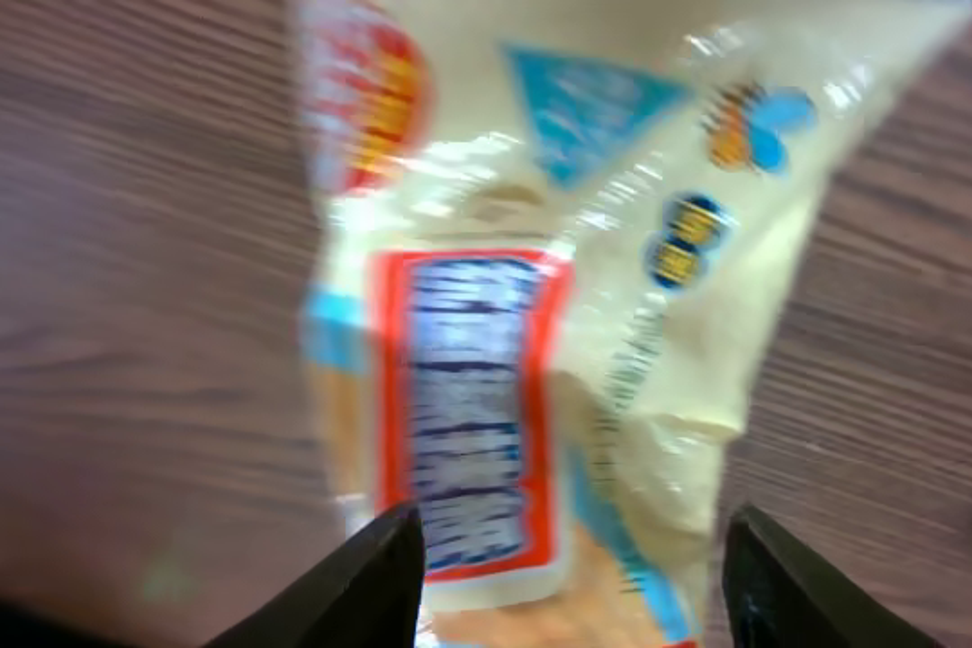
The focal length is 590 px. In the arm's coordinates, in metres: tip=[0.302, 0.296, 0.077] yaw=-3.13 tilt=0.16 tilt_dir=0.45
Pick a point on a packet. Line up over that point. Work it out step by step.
Packet: at (539, 308)
Where the gripper would land: (601, 372)
Offset right in the picture: about -0.015 m
Offset up in the picture: about 0.016 m
Picture right, in the arm's axes = (cos(yaw), sin(yaw)) = (cos(-3.13), sin(-3.13)) = (-1.000, -0.012)
Picture up, in the arm's axes = (-sin(yaw), cos(yaw)) = (0.012, -1.000)
Move = offset right * picture right + offset up * picture up = -0.015 * (-1.000, -0.012) + 0.016 * (0.012, -1.000) = (0.015, -0.016) m
New position = tip + move = (0.302, 0.296) + (0.015, -0.016) = (0.317, 0.280) m
Length of the move = sqrt(0.015^2 + (-0.016)^2) = 0.022 m
Lined up already (within 0.02 m)? 0.022 >= 0.02, so no
